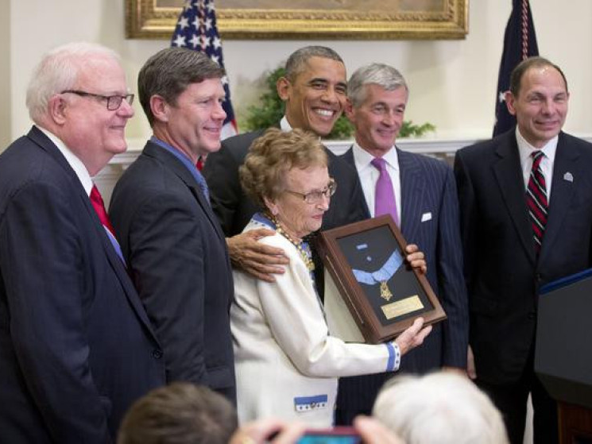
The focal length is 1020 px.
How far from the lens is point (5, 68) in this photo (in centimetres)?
542

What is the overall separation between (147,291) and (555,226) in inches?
77.3

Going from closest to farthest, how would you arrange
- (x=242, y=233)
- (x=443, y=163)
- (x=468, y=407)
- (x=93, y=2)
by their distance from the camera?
(x=468, y=407), (x=242, y=233), (x=443, y=163), (x=93, y=2)

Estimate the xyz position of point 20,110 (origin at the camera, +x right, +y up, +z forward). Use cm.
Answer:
(-146, 59, 538)

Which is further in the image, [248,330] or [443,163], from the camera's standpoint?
[443,163]

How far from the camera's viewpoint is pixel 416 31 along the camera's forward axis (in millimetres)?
6174

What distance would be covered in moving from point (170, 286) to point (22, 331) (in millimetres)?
443

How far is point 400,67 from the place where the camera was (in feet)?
20.6

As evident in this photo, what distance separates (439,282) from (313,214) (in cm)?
97

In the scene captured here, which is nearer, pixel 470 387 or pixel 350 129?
pixel 470 387

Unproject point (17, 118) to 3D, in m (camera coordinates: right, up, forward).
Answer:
(-1.47, 0.54, 5.38)

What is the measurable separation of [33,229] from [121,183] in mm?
519

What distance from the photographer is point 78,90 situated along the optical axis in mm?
2780

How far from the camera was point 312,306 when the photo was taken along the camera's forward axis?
3.10 m

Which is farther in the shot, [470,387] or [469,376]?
[469,376]

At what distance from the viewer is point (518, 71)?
4.41 m

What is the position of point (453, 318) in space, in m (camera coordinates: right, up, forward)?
(0.61, -0.38, 3.98)

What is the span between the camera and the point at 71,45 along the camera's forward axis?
2.84m

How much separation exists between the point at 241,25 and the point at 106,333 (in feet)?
11.4

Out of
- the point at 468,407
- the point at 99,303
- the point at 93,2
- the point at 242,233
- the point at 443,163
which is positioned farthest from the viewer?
the point at 93,2

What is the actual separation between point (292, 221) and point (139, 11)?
2878 mm

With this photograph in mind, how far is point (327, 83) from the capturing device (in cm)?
404

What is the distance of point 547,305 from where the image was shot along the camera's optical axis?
373 centimetres
